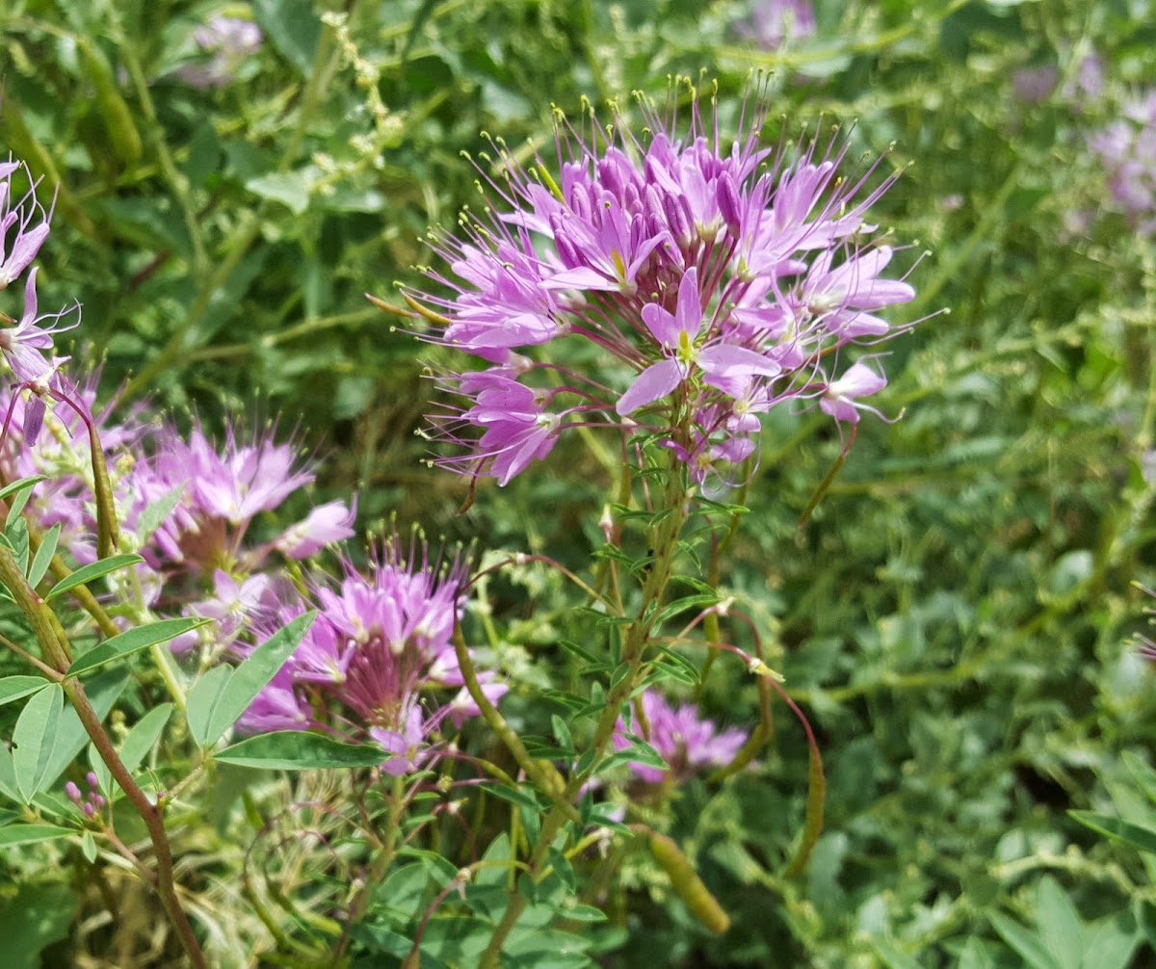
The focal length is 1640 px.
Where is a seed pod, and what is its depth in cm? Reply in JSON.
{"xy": [112, 107], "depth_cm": 44.3}
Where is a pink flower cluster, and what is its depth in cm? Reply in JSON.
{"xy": [659, 293], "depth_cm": 30.6}
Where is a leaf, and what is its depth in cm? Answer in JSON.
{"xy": [300, 753], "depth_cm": 29.6}
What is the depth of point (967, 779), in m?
0.53
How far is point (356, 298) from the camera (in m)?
0.51
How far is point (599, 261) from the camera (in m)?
0.30
